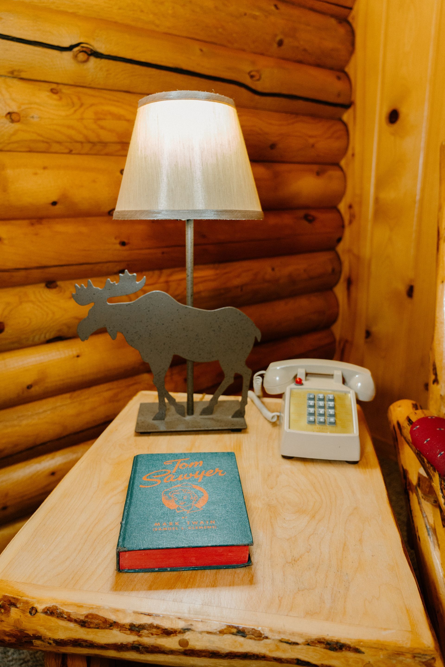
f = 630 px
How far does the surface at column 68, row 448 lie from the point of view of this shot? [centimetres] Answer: 142.8 centimetres
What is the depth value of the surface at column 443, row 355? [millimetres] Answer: 1136 millimetres
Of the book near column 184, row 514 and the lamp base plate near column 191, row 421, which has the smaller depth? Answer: the book
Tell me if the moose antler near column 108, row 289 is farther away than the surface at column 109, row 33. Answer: no
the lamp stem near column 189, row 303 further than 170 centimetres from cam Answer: no
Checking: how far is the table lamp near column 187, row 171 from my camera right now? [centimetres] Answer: 96.6 centimetres
